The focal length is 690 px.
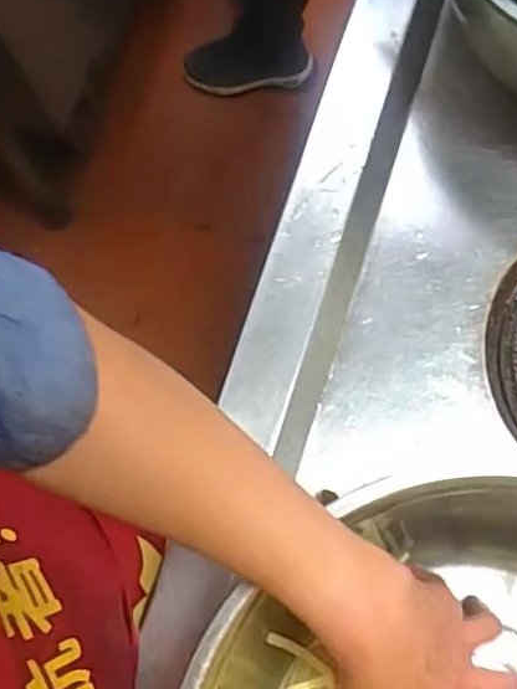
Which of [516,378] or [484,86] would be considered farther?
[484,86]

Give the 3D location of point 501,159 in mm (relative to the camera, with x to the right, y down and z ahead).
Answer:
(204, -151, 578)

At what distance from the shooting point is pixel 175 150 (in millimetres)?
1477

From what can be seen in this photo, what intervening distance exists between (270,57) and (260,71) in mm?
34

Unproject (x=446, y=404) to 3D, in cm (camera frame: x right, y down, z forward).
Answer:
(14.5, 4.6, 51.2)

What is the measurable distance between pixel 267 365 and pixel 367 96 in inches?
9.01

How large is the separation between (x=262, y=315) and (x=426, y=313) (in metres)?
0.13

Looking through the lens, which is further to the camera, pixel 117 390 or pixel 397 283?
pixel 397 283

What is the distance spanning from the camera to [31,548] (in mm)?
385

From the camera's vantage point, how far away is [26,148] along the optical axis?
146.8cm

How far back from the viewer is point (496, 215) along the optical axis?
1.836 ft

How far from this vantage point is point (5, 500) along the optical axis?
15.05 inches

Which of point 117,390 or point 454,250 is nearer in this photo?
point 117,390

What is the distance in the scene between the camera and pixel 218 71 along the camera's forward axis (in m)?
1.49

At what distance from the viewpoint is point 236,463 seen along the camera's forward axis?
0.30 metres

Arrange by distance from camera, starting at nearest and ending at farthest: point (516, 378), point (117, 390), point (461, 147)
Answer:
point (117, 390) < point (516, 378) < point (461, 147)

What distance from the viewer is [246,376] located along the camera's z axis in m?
0.52

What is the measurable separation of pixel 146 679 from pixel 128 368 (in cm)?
27.8

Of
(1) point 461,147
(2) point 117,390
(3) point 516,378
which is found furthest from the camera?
(1) point 461,147

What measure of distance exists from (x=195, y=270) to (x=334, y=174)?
2.976ft

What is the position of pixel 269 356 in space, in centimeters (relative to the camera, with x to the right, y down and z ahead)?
(1.1, 1.2, 53.0)

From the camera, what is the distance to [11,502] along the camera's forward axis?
38.5 centimetres

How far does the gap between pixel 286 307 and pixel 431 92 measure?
21.9 centimetres
